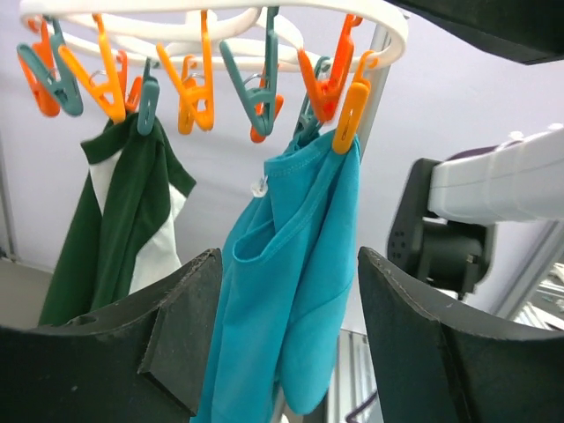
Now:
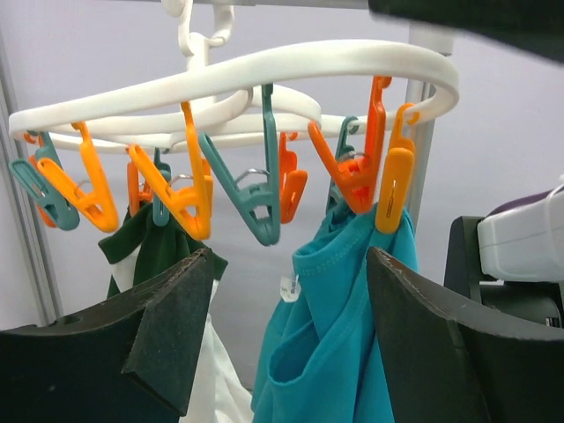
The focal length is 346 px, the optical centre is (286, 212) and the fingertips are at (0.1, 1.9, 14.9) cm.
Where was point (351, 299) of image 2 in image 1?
[305, 202]
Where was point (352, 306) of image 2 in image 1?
[306, 207]
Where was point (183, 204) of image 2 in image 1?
[197, 97]
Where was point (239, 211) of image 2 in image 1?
[244, 106]
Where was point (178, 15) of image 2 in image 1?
out of view
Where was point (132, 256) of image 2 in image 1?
[112, 160]
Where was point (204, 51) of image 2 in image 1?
out of view
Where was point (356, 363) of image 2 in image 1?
[302, 255]
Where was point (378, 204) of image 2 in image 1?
[336, 129]
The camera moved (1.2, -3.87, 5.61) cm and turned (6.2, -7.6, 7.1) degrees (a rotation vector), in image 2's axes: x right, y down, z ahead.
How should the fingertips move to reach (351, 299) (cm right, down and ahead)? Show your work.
Same point in image 1: (305, 202)
Lens distortion: small
With the camera's turn undone = (305, 202) rotated by (-6.2, 7.6, -7.1) degrees = (353, 234)
Parallax in y = 234 − 299 = -65 px
Pixels from centre = 234 − 212 = 22 px
Depth = (focal length × move down − pixels from centre × move ahead) / parallax = (346 × (-3.87) − 22 × 5.61) / (-65) = (-1339.02 − 123.42) / (-65) = -1462.44 / (-65) = 22.5 cm
Right of the camera = (x − centre x) × depth / focal length = (351 − 286) × 22.5 / 346 = 4.2 cm
Down from the camera = (y − centre y) × depth / focal length = (299 − 212) × 22.5 / 346 = 5.7 cm
Offset = (right, down, depth) − fingertips = (4.2, 5.7, 22.5) − (0.1, 1.9, 14.9) = (4.1, 3.8, 7.6) cm
Is that point where the fingertips would close? no
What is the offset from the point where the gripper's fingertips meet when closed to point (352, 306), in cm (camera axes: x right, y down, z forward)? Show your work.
Same point in image 1: (306, 207)
Lens distortion: small
With the camera's turn undone = (306, 207) rotated by (-6.2, 7.6, -7.1) degrees = (354, 239)
Parallax in y = 239 − 306 = -67 px
Pixels from centre = 239 − 212 = 27 px
Depth = (focal length × move down − pixels from centre × move ahead) / parallax = (346 × (-3.87) − 27 × 5.61) / (-67) = (-1339.02 − 151.47) / (-67) = -1490.49 / (-67) = 22.2 cm
Right of the camera = (x − centre x) × depth / focal length = (352 − 286) × 22.2 / 346 = 4.2 cm
Down from the camera = (y − centre y) × depth / focal length = (306 − 212) × 22.2 / 346 = 6.0 cm
Offset = (right, down, depth) − fingertips = (4.2, 6.0, 22.2) − (0.1, 1.9, 14.9) = (4.1, 4.1, 7.3) cm
Is that point where the fingertips would close? no
